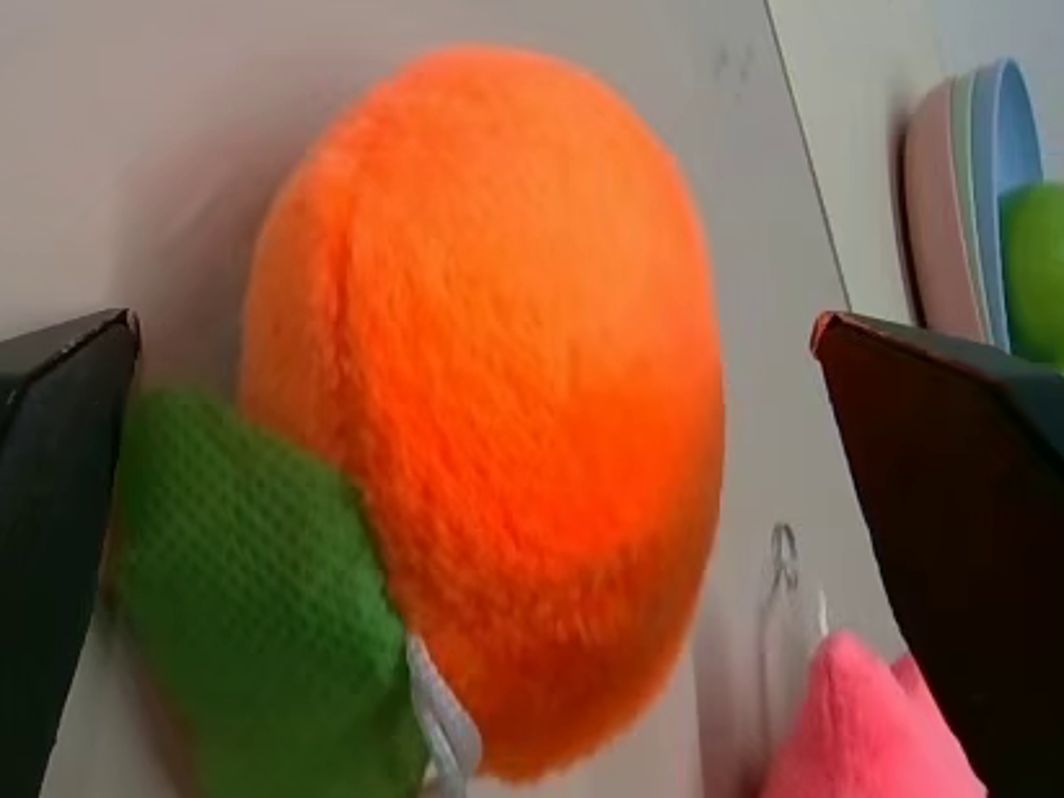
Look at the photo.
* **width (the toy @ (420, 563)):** 6.6 cm
